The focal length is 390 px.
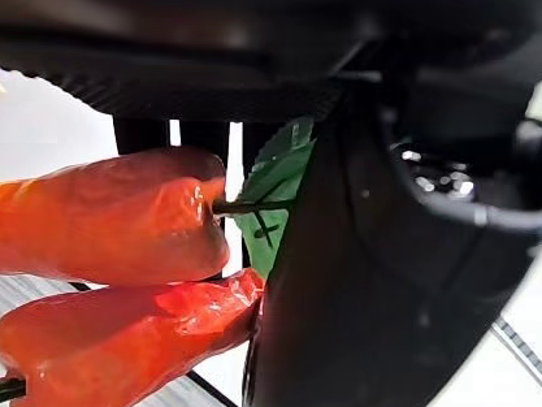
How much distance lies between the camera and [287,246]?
0.222 ft

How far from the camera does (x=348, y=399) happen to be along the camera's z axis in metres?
0.072

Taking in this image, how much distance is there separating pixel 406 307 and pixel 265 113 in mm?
44

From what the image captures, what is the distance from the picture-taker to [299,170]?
3.49 inches

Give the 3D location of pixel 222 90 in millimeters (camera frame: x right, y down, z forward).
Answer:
(-8, -20, 70)

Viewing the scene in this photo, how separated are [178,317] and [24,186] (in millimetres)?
46

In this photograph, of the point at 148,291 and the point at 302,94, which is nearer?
the point at 302,94

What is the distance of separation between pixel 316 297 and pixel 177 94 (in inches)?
1.70

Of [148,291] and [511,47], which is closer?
[511,47]

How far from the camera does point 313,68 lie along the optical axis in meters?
0.056

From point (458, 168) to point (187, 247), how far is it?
0.171 ft

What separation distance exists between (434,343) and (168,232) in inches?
2.06

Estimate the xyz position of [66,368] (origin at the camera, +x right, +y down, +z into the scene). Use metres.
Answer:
(-0.042, 0.034, 0.077)

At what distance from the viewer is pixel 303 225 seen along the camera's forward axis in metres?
0.064

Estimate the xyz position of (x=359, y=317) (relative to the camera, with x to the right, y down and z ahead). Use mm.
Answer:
(14, 18, 63)

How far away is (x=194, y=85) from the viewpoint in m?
0.063

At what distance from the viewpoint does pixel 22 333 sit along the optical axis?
8.0cm

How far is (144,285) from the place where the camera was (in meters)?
0.085

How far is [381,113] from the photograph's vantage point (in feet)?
0.187
